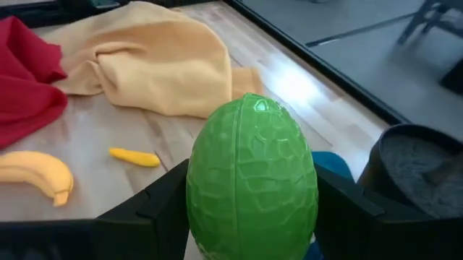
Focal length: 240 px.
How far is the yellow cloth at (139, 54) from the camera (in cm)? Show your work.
Physical size ~ 40.0 cm
Endpoints: (44, 35), (259, 79)
Size in pixels = sqrt((259 - 44)**2 + (79 - 35)**2) = 219 px
Distance from the camera = focal length * physical size / size in pixels = 240 * 40.0 / 219 = 43.8 cm
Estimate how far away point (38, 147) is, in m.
0.305
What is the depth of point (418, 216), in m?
0.060
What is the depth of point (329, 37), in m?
2.546
